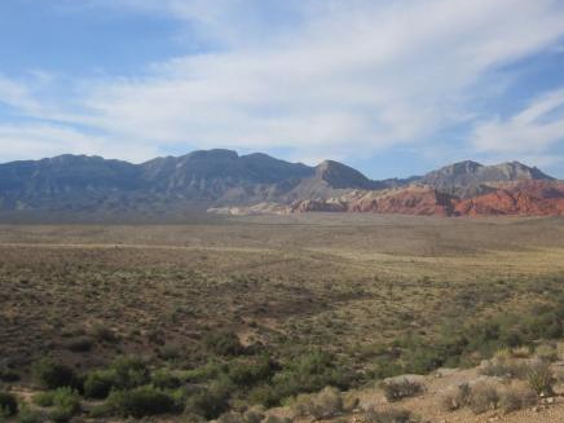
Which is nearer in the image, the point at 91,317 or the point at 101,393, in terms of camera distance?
the point at 101,393

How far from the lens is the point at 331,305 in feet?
109

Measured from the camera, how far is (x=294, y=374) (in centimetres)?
1812

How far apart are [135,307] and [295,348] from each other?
1092cm

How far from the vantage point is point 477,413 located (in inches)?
430

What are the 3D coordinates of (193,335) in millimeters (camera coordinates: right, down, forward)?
(-3689, 5324, 26256)

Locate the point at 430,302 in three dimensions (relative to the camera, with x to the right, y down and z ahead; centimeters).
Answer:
(853, 523, 3328)

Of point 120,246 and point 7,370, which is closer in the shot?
point 7,370

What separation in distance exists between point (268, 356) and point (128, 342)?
688 centimetres

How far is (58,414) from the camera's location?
14.9m

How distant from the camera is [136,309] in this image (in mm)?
30433

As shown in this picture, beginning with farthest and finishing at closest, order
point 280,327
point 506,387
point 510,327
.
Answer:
point 280,327 > point 510,327 > point 506,387

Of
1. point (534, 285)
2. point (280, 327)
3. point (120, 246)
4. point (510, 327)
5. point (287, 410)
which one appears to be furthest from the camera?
point (120, 246)

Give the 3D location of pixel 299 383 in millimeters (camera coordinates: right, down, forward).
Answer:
(524, 4831, 16747)

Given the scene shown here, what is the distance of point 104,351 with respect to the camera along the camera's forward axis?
2364 cm

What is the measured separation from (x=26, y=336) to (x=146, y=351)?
15.1 feet

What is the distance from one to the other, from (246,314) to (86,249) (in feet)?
107

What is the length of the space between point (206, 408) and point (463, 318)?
16.0 metres

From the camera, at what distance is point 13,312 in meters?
28.3

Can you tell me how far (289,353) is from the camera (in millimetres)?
22598

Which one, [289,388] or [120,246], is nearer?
[289,388]

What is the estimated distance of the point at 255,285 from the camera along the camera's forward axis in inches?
1570

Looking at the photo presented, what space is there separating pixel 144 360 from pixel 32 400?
17.8ft
